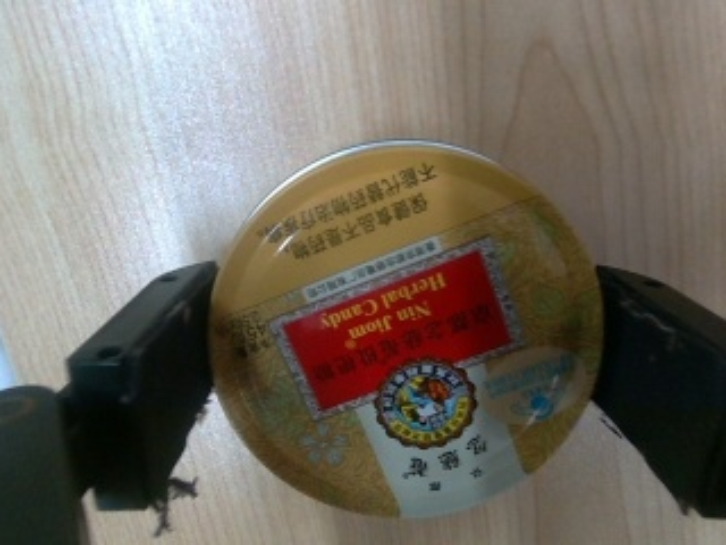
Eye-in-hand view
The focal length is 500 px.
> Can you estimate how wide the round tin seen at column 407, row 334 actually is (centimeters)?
About 6.1 cm, judging by the image.
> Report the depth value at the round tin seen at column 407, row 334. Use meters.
0.075 m or so.
